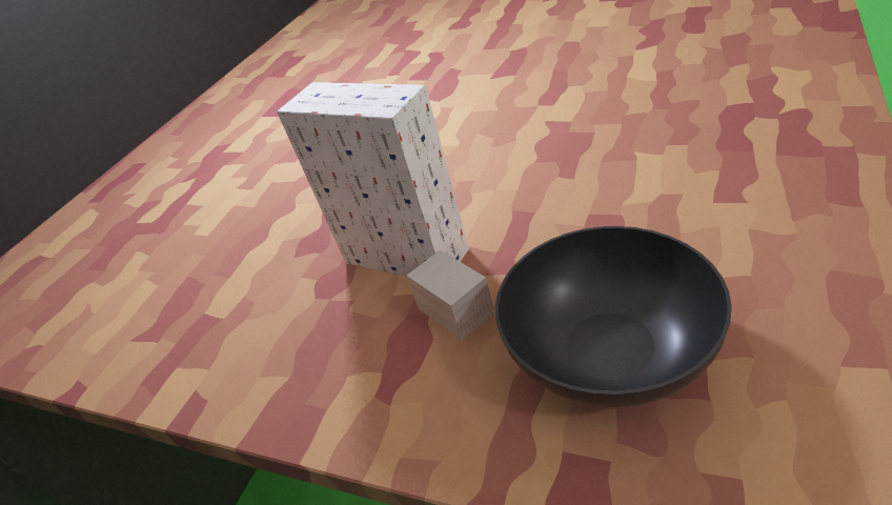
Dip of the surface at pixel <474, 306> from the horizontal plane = 90°
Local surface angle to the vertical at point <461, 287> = 89°
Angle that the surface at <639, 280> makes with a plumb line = 45°
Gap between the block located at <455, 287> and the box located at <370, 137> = 0.4 centimetres
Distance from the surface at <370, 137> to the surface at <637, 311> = 29.4 centimetres
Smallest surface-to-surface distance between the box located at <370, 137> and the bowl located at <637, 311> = 9.7 centimetres
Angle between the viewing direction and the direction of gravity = 50°
